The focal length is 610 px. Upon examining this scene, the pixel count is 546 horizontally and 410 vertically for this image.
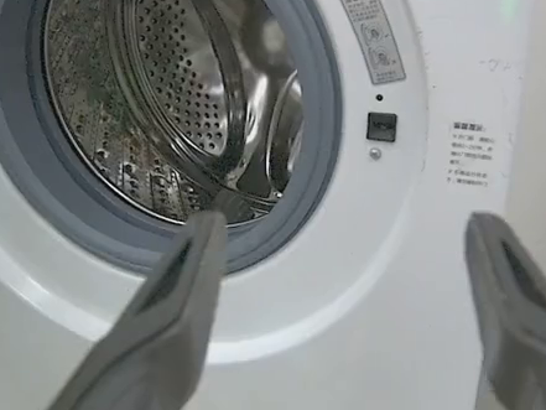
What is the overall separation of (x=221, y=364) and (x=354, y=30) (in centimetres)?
32.1

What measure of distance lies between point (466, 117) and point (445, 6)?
2.96 inches

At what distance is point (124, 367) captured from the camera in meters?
0.081

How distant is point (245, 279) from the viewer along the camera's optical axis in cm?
54.6

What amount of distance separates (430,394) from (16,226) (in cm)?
41.8

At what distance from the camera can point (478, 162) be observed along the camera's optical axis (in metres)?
0.417

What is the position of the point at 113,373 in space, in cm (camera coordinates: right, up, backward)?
(-2.0, -2.1, -8.0)

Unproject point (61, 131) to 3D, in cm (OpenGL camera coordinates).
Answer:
(-21.1, 7.5, -64.0)

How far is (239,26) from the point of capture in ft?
2.786

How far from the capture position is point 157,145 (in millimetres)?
924

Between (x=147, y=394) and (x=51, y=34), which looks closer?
(x=147, y=394)

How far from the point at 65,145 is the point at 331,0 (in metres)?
0.339

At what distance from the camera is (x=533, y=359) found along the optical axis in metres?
0.078

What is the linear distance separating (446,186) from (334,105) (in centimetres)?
10.3

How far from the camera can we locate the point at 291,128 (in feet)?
2.787

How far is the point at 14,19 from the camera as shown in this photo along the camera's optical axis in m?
0.546

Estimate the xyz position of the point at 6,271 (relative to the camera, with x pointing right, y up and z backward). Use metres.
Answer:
(-0.259, -0.065, -0.628)

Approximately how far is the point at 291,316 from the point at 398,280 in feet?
0.367

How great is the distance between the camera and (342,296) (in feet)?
1.691
